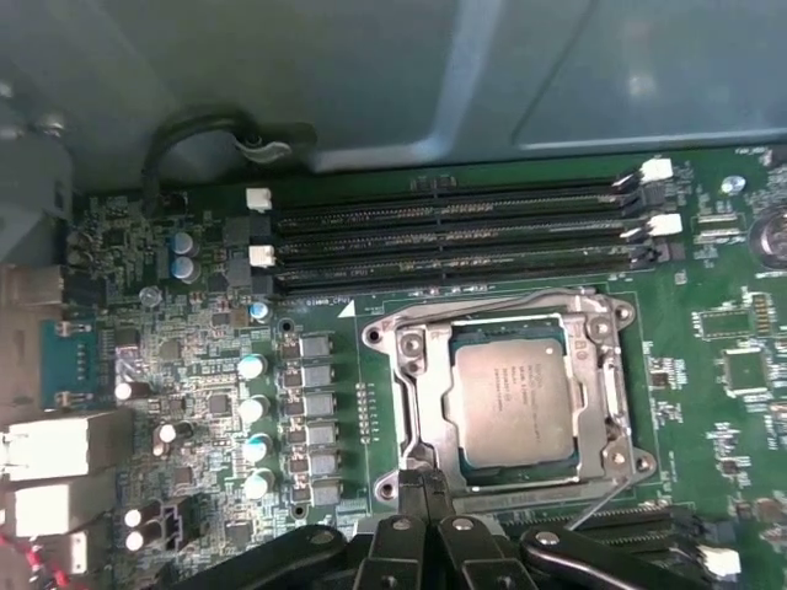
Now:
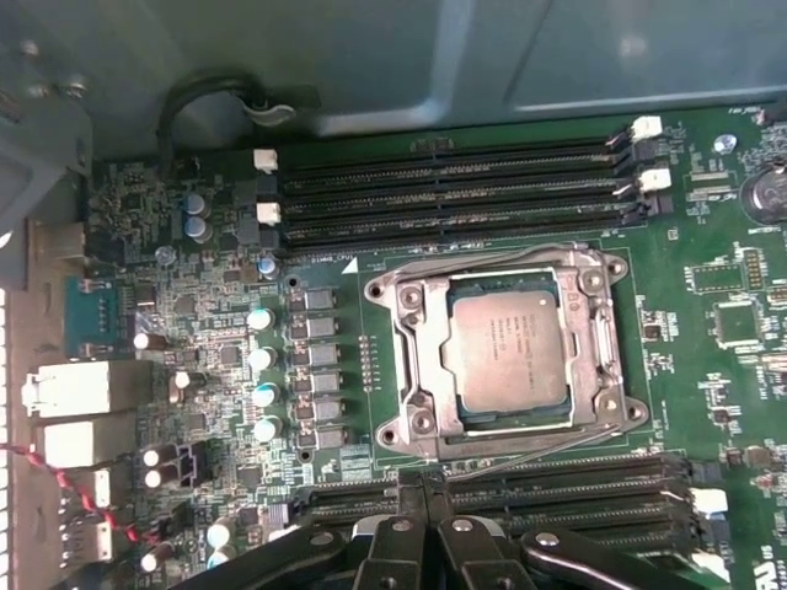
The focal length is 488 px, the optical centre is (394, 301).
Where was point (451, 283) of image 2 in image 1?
[454, 329]
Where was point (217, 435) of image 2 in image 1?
[204, 490]
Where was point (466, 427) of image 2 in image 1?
[469, 481]
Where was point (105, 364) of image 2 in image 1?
[84, 421]
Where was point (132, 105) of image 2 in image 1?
[116, 142]
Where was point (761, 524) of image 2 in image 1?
[771, 581]
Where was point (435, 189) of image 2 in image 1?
[437, 230]
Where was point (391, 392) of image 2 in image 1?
[390, 444]
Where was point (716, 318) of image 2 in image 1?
[724, 366]
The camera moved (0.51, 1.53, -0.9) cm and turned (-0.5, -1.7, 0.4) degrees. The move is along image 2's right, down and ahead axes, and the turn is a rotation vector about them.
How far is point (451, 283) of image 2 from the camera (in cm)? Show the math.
Same point in image 1: (454, 329)
Lens distortion: small
Corrected for the turn = (454, 329) rotated by (0.5, 1.7, -0.4) degrees = (469, 324)
Parallax in y = 324 - 283 = 41 px
Pixels from centre = 324 - 301 = 23 px
Depth = (focal length * move down - pixels from centre * move ahead) / parallax = (488 * 1.53 - 23 * (-0.9)) / 41 = (746.64 - (-20.7)) / 41 = 767.34 / 41 = 18.7 cm
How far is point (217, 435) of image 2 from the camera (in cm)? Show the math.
Same point in image 1: (204, 490)
Lens distortion: small
Corrected for the turn = (204, 490) rotated by (0.5, 1.7, -0.4) degrees = (222, 484)
Parallax in y = 484 - 435 = 49 px
Pixels from centre = 484 - 301 = 183 px
Depth = (focal length * move down - pixels from centre * move ahead) / parallax = (488 * 1.53 - 183 * (-0.9)) / 49 = (746.64 - (-164.7)) / 49 = 911.34 / 49 = 18.6 cm
